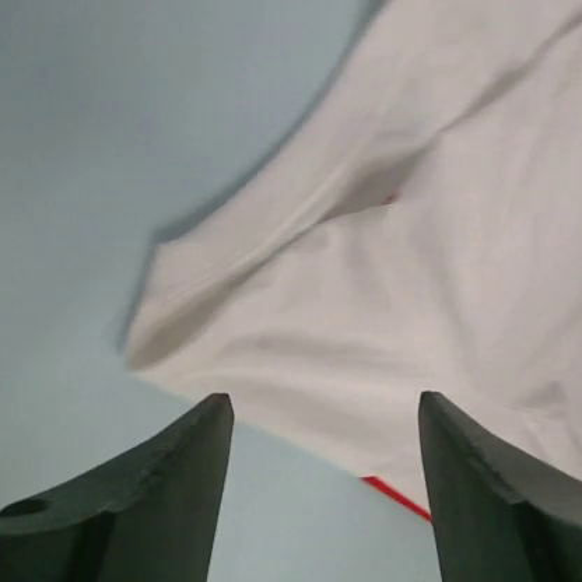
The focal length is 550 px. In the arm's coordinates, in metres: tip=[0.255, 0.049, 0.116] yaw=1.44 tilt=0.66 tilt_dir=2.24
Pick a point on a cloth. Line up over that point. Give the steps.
Cloth: pixel (502, 224)
Spot straight below the gripper: (200, 278)
Error right in the picture ≈ 0.170 m
Error up in the picture ≈ 0.002 m
Picture right, in the arm's axes = (cos(yaw), sin(yaw)) = (cos(1.44), sin(1.44)) = (0.130, 0.991)
Picture up, in the arm's axes = (-sin(yaw), cos(yaw)) = (-0.991, 0.130)
Move = error right × picture right + error up × picture up = 0.170 × (0.130, 0.991) + 0.002 × (-0.991, 0.130) = (0.020, 0.169) m
Target = tip + move = (0.255, 0.049) + (0.020, 0.169) = (0.275, 0.218) m
Length of the move = √(0.020² + 0.169²) = 0.170 m
Already lined up (within 0.02 m)? 0.170 ≥ 0.02, so no
